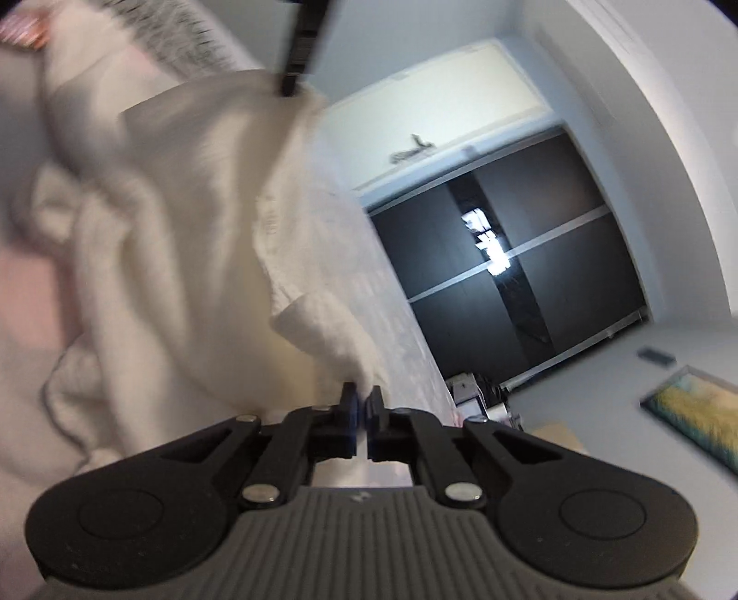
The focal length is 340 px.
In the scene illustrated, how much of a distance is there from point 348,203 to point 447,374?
5.670 ft

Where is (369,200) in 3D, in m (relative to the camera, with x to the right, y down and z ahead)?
(0.046, -0.863, 2.618)

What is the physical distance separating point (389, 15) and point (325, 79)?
28.66 inches

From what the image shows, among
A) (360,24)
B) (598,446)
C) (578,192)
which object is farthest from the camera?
(578,192)

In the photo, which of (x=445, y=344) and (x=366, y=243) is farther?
(x=445, y=344)

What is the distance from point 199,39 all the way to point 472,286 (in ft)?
7.989

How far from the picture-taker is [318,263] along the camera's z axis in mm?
688

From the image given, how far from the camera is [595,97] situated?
1.789 m

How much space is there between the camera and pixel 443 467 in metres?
0.065

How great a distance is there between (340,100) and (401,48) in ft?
2.321

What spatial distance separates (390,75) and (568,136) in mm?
1598

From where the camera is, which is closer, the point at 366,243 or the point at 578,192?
the point at 366,243

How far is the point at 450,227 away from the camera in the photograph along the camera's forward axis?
8.428ft

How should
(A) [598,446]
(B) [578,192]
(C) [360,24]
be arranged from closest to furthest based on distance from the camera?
1. (A) [598,446]
2. (C) [360,24]
3. (B) [578,192]

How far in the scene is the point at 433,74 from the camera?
2419mm

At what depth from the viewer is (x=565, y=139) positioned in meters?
2.296

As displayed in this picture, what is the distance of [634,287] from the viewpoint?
224.7cm

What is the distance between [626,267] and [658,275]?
338 millimetres

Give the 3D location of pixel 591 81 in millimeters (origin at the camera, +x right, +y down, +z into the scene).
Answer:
(1684, -1702, 1710)

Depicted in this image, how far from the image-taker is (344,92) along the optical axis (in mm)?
2443

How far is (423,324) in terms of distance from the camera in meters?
2.633

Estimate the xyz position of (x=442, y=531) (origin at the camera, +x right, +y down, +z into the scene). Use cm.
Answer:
(1.3, 3.6, 4.7)
